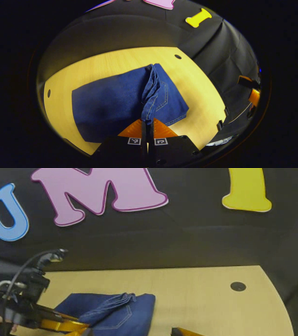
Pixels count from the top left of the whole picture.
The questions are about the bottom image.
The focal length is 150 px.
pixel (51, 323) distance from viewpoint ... 21.2 centimetres
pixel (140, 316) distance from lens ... 32.8 centimetres
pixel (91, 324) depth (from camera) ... 31.0 centimetres
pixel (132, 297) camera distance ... 37.5 centimetres
